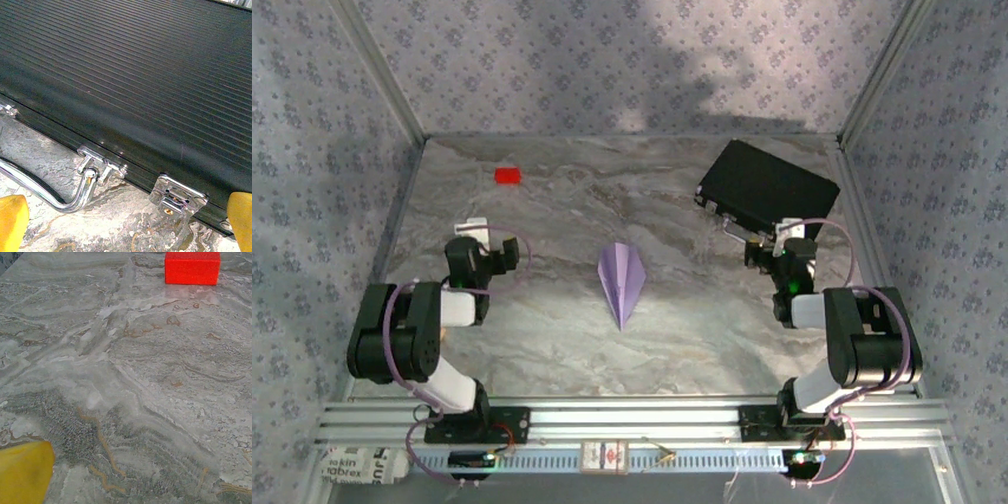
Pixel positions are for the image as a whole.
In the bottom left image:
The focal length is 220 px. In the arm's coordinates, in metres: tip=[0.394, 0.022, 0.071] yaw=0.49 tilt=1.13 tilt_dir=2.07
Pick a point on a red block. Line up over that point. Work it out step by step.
Red block: at (192, 265)
Spot straight below the gripper: (164, 481)
Gap right in the picture ≈ 0.035 m
Gap up in the picture ≈ 0.209 m
Picture right, in the arm's axes = (cos(yaw), sin(yaw)) = (cos(0.49), sin(0.49)) = (0.882, 0.471)
Picture up, in the arm's axes = (-sin(yaw), cos(yaw)) = (-0.471, 0.882)
Move = gap right × picture right + gap up × picture up = 0.035 × (0.882, 0.471) + 0.209 × (-0.471, 0.882) = (-0.068, 0.201) m
Target = tip + move = (0.394, 0.022) + (-0.068, 0.201) = (0.326, 0.223) m
Distance to move = √((-0.068)² + 0.201²) = 0.212 m
Lined up already (within 0.02 m)? 0.212 ≥ 0.02, so no
